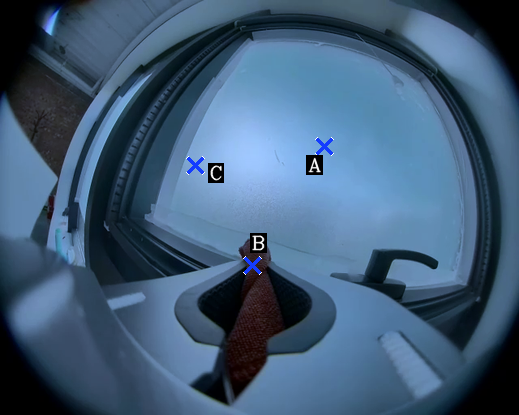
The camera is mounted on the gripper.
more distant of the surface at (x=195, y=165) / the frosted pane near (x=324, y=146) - the surface at (x=195, y=165)
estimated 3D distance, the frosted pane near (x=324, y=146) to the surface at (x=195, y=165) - 8.8 inches
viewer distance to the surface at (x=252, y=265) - 3.0 inches
